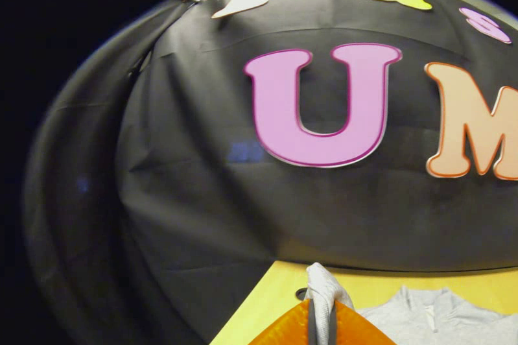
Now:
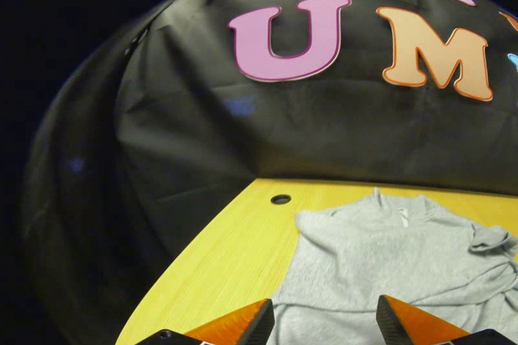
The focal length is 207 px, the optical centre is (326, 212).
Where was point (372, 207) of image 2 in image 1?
[401, 309]
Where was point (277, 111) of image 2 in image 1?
[304, 199]
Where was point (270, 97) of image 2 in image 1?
[297, 183]
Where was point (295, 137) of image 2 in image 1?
[323, 229]
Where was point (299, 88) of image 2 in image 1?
[331, 174]
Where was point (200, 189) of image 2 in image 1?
[216, 266]
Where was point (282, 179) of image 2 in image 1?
[303, 265]
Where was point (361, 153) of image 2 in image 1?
[391, 246]
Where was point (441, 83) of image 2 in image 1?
[482, 169]
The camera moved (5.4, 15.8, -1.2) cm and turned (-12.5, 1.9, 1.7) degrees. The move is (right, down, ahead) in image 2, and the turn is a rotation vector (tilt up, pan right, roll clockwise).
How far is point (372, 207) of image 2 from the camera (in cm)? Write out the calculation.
Same point in image 1: (401, 309)
Lens distortion: too large to triangulate
Depth by eye ~ 42.9 cm
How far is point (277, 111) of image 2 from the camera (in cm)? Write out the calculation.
Same point in image 1: (304, 199)
Lens distortion: too large to triangulate
Depth by eye ~ 45.3 cm
